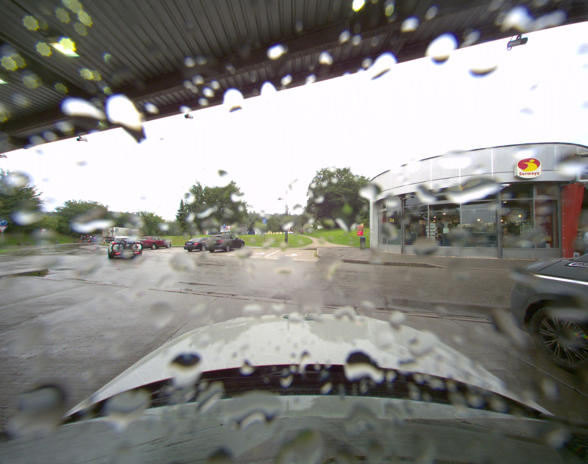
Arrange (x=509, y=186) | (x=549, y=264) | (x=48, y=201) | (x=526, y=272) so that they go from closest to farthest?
(x=549, y=264), (x=526, y=272), (x=509, y=186), (x=48, y=201)

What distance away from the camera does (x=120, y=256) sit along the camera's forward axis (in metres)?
14.1

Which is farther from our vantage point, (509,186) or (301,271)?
(509,186)

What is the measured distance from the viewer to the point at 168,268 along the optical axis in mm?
10342

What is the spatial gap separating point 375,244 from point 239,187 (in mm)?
45093

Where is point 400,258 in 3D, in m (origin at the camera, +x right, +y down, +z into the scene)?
(5.04, 1.35, 10.82)

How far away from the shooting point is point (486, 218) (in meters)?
16.9

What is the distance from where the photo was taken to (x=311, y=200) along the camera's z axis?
4421 cm

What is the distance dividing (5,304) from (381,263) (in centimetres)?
1164

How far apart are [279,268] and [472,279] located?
22.4ft

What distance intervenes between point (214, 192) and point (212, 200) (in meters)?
2.68

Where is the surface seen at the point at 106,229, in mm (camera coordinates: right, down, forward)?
(-54240, -338, 62315)

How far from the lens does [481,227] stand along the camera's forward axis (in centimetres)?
2590

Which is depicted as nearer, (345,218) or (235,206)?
(345,218)

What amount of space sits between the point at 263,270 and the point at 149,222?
7789 cm

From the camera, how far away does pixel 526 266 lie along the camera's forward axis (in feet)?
9.42

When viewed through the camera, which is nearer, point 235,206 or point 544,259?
point 544,259

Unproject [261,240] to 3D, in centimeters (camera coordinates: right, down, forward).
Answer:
(-486, 131, 2938)

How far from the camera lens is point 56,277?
27.1ft

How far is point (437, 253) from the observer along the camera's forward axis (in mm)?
12256

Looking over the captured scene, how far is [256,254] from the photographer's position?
17.1 metres

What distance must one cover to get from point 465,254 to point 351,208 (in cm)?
3268

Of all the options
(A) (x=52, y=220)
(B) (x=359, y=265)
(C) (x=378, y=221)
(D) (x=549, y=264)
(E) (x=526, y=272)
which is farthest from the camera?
(A) (x=52, y=220)
